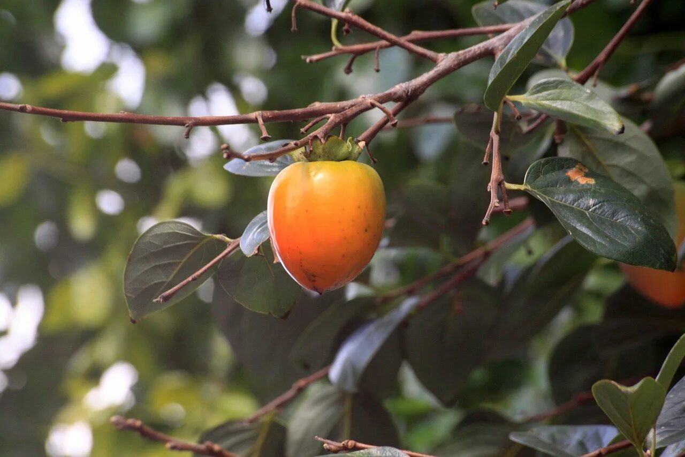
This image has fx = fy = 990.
Input: Looking at the picture, what's the actual width of the orange persimmon at pixel (326,220)? Round it.
Output: Approximately 7 cm.
Input: Tell me the distance from the viewpoint to the orange persimmon at pixel (326,220). Round it.
Output: That's 52 cm.
Input: I'm wondering how far the glossy leaf at pixel (601,213) is from the thin twig at pixel (198,272). Round it.
Output: I'd say 23 cm.
Input: Which is the bigger of the two objects in reality, the glossy leaf at pixel (601,213) or the thin twig at pixel (198,272)?
Output: The glossy leaf.
